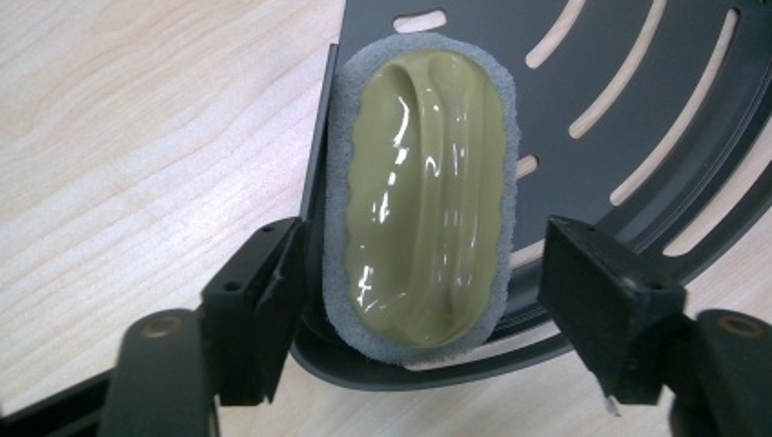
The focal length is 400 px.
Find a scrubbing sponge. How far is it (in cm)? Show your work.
Pixel: (392, 345)
Endpoints: (414, 362), (427, 33)
Size in the image = √((427 - 414)² + (362 - 33)²) = 329 px
Real size ≈ 13.6 cm
Distance from the camera = focal length · real size / size in the image = 400 · 13.6 / 329 = 16.5 cm
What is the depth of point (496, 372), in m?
0.154
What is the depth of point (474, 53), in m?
0.159
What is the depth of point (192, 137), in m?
0.171
